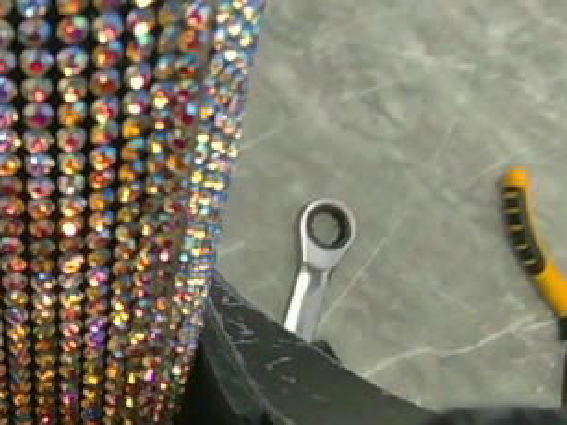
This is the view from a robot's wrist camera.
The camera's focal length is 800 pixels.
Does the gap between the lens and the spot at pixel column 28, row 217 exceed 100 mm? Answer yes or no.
no
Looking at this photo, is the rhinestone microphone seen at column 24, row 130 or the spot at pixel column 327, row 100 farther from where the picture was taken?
spot at pixel column 327, row 100
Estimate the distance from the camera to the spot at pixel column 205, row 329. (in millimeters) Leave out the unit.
97
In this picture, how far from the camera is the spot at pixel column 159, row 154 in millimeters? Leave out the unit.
66
